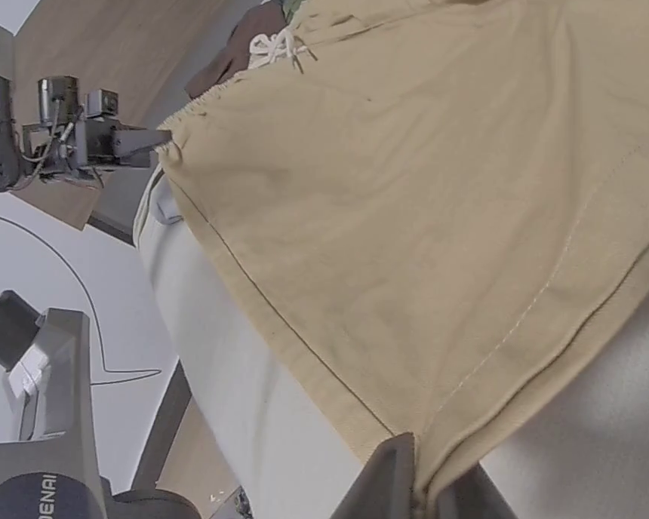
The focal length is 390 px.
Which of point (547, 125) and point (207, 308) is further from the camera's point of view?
point (207, 308)

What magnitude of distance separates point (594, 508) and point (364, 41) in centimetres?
32.7

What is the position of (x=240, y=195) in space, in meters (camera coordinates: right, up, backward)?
(-0.063, 0.047, -0.290)

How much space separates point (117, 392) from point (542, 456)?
1299 mm

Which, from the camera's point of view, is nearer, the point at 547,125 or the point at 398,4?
the point at 547,125

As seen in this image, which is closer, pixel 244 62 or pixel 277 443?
pixel 277 443

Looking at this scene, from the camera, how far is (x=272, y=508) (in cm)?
21.8

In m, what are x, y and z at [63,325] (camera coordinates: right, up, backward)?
(-0.337, -0.085, -0.472)

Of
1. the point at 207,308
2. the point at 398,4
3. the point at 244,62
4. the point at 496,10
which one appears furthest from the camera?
the point at 244,62

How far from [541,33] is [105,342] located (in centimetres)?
124.3

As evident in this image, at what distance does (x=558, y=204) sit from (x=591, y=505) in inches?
4.19

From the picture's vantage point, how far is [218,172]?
32.9 centimetres

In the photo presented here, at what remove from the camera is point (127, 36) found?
884 mm

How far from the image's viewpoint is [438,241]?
0.540ft

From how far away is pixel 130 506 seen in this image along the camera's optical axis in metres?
0.302

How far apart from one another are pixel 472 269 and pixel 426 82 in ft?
0.441

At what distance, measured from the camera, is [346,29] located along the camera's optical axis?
32.4 cm

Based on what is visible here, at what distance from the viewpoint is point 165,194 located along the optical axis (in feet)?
1.860

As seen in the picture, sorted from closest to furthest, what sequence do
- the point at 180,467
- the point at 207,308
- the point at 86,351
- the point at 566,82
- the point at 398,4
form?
the point at 566,82 < the point at 398,4 < the point at 207,308 < the point at 86,351 < the point at 180,467

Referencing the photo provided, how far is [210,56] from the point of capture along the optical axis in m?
0.990

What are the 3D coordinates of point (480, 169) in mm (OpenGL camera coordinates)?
(69, 41, -164)

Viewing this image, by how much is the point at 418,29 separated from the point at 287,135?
4.97 inches

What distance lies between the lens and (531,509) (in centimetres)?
10.8
